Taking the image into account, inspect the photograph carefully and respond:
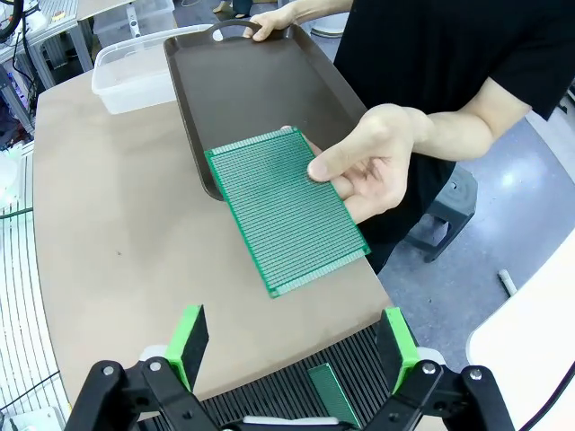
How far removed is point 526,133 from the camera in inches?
86.12

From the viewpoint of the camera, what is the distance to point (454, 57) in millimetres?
395

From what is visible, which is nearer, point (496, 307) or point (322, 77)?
point (322, 77)

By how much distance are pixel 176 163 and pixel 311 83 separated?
31.3 centimetres

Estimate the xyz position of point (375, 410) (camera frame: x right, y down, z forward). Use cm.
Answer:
(14.0, 29.8, 44.6)

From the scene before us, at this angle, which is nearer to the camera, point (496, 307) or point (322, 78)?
point (322, 78)

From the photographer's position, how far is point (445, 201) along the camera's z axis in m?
1.255

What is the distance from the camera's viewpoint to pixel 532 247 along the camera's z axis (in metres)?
1.672

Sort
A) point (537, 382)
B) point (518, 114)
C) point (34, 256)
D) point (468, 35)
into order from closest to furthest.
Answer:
point (468, 35) → point (518, 114) → point (537, 382) → point (34, 256)

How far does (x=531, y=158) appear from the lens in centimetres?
204.4

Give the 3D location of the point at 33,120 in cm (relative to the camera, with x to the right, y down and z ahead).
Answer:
(-165.0, -68.2, 154.0)

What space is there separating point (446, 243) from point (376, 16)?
3.951 feet

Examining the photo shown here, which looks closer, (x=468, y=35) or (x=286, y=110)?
(x=468, y=35)

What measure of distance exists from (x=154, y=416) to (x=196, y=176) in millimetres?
447

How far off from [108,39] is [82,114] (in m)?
1.335

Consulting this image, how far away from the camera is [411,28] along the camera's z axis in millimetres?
412

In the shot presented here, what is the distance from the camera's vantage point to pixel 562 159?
2048 mm

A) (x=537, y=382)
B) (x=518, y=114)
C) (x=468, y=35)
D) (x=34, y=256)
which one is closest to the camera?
(x=468, y=35)

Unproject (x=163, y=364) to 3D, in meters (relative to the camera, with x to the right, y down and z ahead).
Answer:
(-0.041, 0.046, 0.096)

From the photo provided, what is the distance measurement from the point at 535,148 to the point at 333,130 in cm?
266.2

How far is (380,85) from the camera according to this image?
0.528 metres

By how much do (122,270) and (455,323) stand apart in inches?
59.92

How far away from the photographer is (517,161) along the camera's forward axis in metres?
2.001
